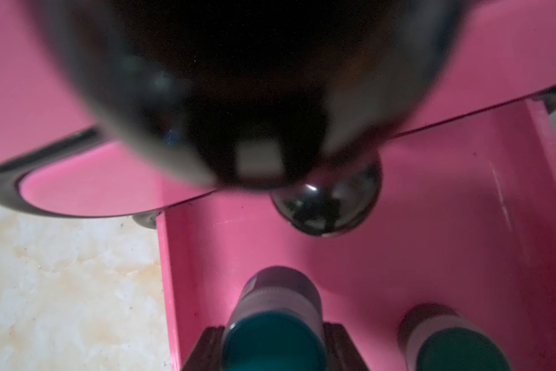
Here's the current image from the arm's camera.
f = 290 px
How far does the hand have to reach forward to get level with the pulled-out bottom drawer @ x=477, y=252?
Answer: roughly 0.046 meters
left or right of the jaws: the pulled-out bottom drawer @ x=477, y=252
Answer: right
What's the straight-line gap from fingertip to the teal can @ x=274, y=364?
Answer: roughly 0.018 meters
